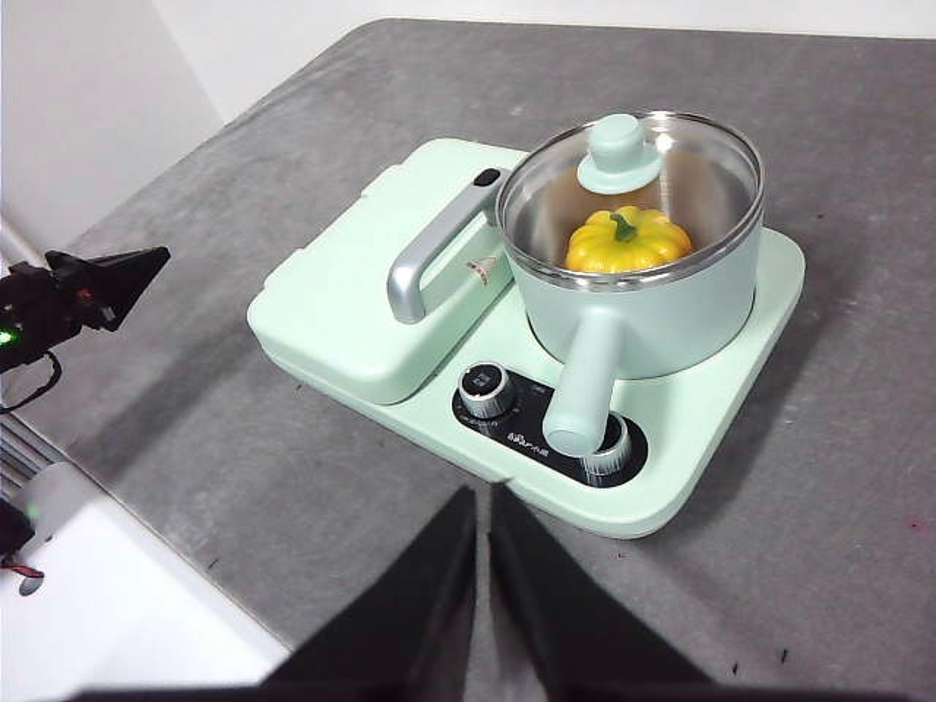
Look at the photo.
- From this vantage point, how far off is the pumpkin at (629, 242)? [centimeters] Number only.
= 42
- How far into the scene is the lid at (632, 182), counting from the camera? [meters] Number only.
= 0.37
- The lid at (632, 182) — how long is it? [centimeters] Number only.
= 15
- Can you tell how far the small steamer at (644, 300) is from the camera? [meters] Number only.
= 0.36
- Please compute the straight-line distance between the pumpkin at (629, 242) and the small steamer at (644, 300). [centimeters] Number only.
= 7
